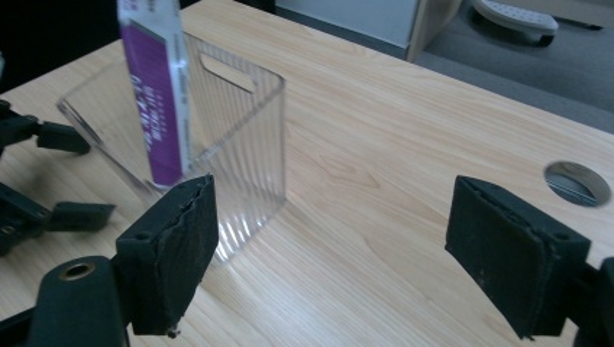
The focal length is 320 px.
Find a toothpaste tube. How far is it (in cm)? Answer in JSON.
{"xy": [149, 20], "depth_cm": 19.2}
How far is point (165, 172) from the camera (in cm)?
23.4
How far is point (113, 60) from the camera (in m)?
0.402
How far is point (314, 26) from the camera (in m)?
1.522
